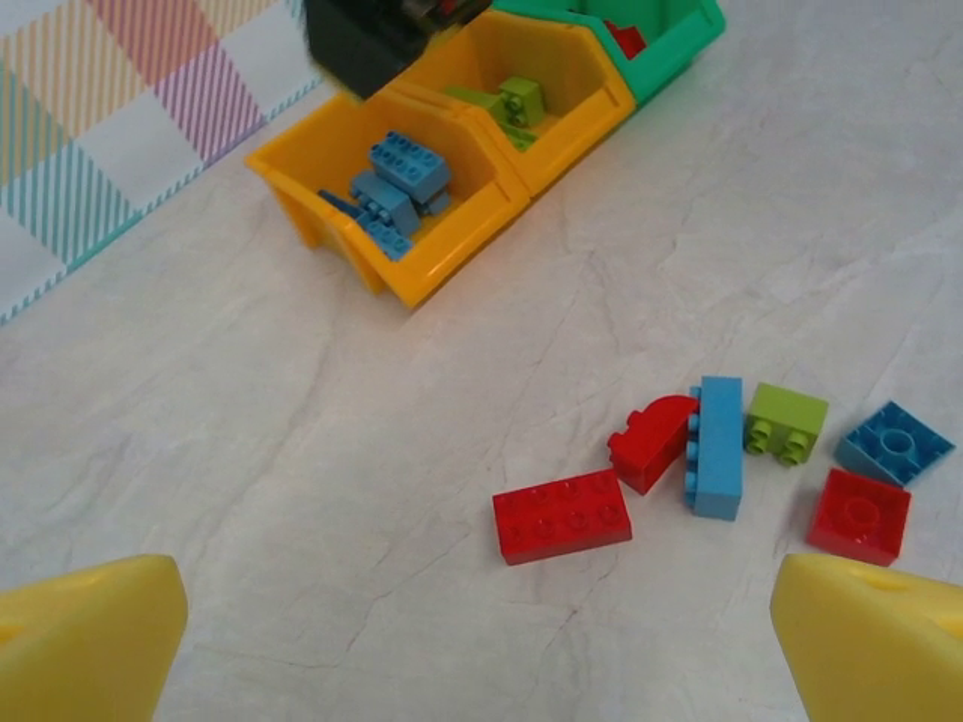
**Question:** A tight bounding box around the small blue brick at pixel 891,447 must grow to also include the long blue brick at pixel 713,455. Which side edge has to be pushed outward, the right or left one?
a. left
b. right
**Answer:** a

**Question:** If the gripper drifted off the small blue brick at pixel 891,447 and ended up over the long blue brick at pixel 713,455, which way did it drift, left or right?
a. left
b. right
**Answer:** a

